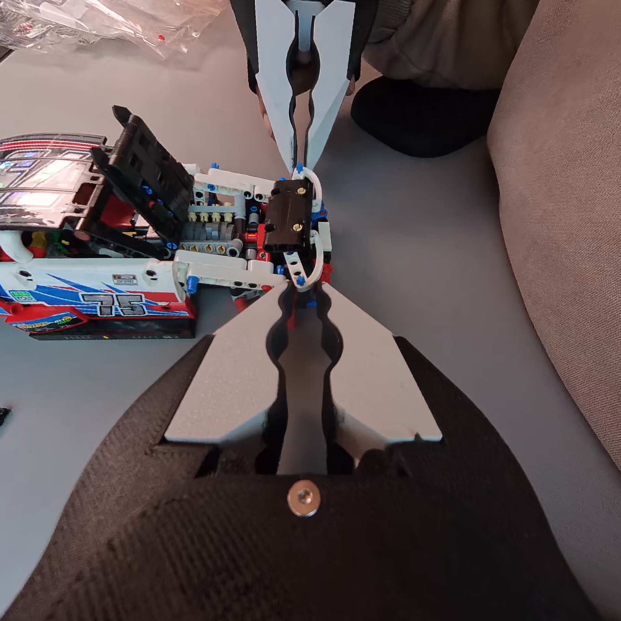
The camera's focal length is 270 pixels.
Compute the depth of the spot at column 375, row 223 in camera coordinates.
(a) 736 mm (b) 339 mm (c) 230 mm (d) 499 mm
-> c
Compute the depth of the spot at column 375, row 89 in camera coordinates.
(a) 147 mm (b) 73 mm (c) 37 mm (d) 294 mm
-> d
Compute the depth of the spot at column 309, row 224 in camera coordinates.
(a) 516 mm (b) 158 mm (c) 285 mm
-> b
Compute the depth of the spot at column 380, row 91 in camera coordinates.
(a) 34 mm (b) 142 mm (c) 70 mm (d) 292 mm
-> d
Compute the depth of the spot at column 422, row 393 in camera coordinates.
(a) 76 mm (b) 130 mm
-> a
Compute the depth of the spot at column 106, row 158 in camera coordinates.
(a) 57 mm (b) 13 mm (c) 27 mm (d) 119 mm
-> d
